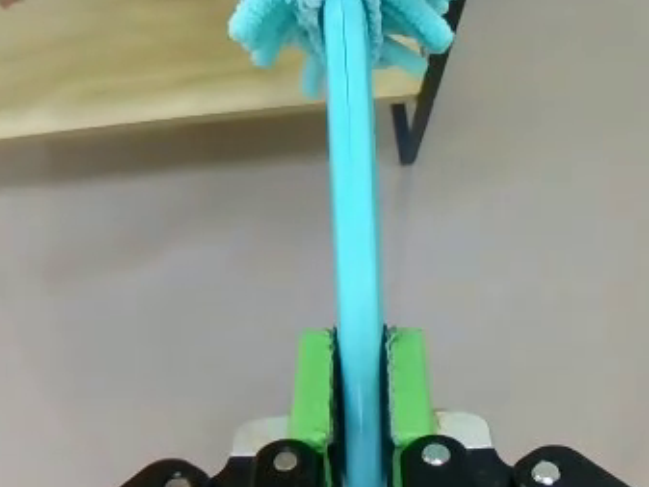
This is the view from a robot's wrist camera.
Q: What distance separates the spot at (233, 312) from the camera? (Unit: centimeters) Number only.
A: 56
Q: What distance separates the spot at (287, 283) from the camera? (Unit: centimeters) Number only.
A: 56
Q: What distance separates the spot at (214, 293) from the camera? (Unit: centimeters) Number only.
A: 56
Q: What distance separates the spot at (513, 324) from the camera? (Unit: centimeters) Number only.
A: 55
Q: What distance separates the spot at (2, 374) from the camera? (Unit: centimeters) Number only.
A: 56
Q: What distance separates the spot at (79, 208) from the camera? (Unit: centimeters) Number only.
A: 58
